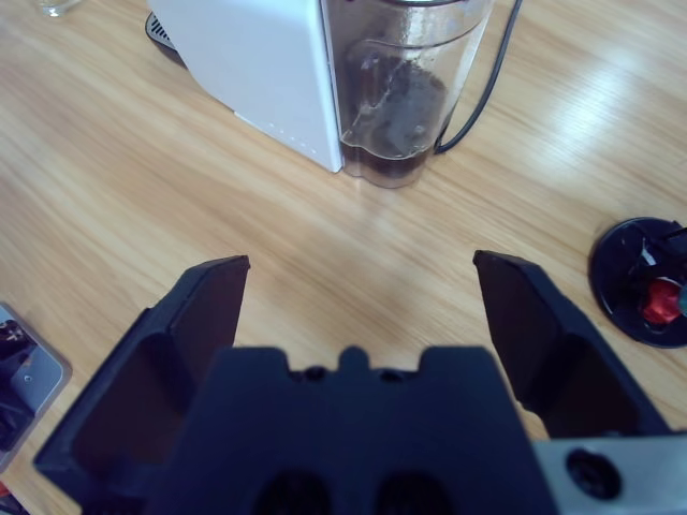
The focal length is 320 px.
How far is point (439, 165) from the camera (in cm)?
29.6
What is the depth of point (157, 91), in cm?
32.5
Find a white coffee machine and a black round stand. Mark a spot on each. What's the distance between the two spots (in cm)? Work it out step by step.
White coffee machine: at (351, 81), depth ≈ 19.1 cm
Black round stand: at (640, 251), depth ≈ 26.0 cm
Gap in the image plane ≈ 25.8 cm
Depth gap = 26.0 - 19.1 = 6.9 cm
Total distance = √(gap in the image plane² + depth gap²) = √(25.8² + 6.9²) = 26.7 cm
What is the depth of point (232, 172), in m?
0.300
